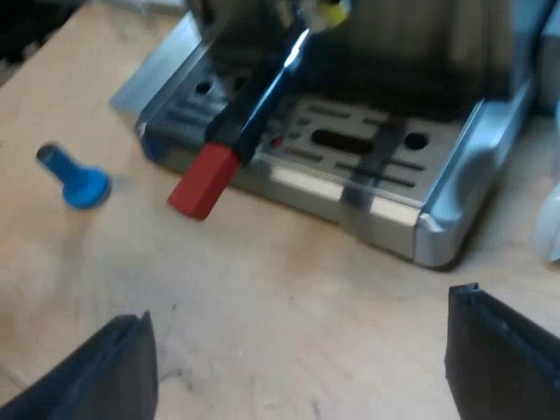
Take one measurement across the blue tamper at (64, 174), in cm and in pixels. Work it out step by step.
True span ~ 7.5 cm
Edges: (36, 158), (105, 199)
Span in pixels = sqrt((105 - 36)**2 + (199 - 158)**2) = 80 px
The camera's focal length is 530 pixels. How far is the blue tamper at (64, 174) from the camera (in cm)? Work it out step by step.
Depth = focal length * true span / span in pixels = 530 * 7.5 / 80 = 49.7 cm
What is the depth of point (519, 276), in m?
0.38
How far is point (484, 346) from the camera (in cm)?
9.2
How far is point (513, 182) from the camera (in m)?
0.42
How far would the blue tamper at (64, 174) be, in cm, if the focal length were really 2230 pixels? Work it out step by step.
Depth = focal length * true span / span in pixels = 2230 * 7.5 / 80 = 209.1 cm
